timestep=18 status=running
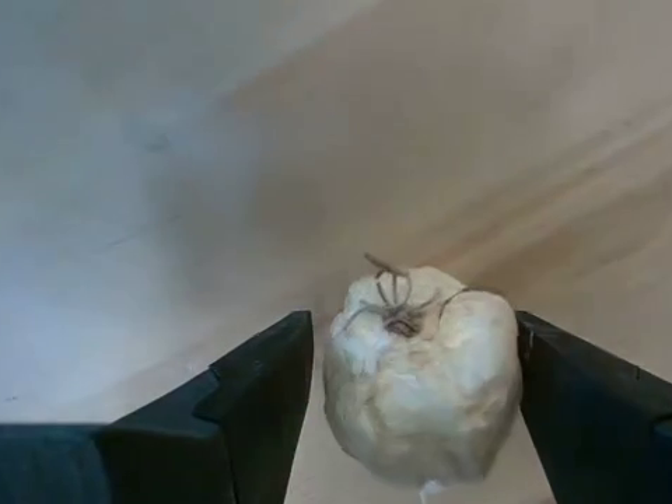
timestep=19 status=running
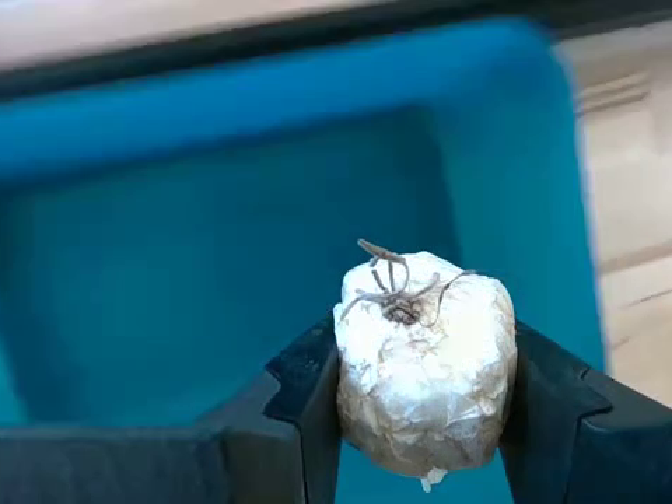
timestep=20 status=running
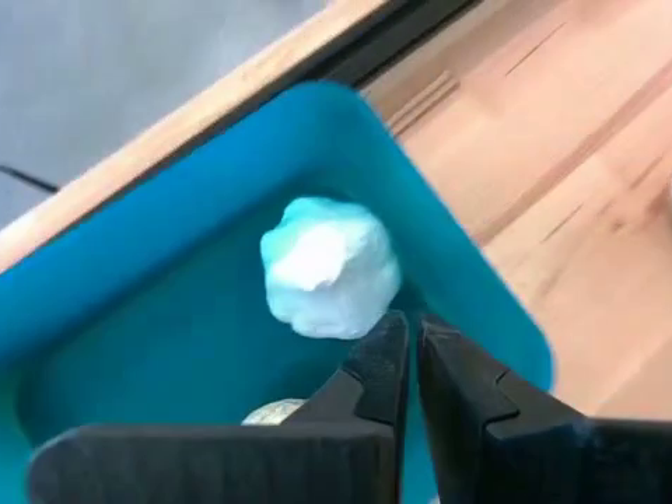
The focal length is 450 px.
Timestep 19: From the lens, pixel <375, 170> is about 166 mm away.
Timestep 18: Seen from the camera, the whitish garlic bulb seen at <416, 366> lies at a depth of 89 mm.
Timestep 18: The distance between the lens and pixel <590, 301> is 109 mm.
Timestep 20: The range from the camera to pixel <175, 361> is 196 mm.
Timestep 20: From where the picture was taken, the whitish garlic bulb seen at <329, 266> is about 151 mm away.
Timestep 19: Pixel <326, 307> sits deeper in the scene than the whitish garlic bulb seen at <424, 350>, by 93 mm.
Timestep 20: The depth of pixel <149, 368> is 196 mm.
